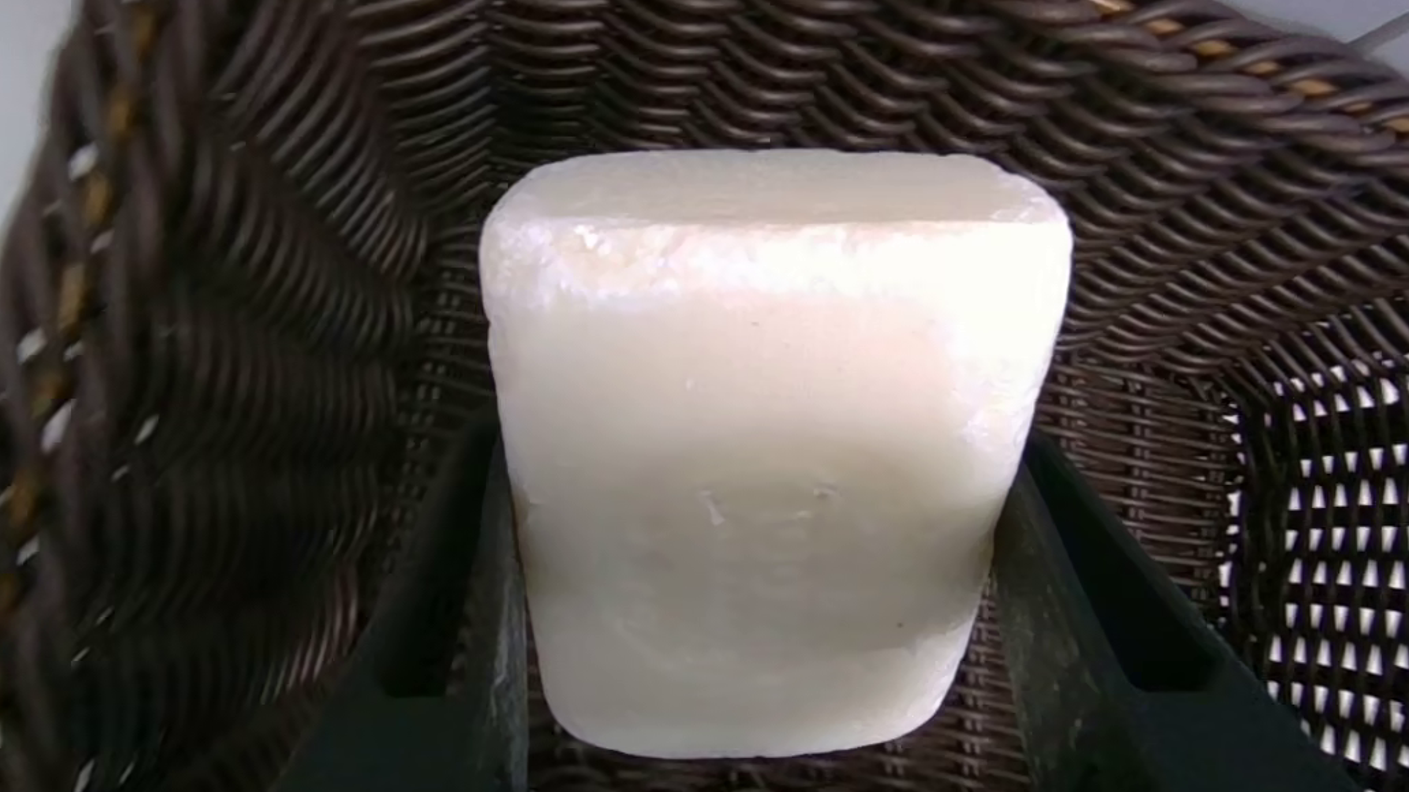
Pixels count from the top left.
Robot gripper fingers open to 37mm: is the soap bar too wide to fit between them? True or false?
True
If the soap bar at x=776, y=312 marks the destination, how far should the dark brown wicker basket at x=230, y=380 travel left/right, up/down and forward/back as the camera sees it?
Right by 79mm, up by 4mm, back by 39mm
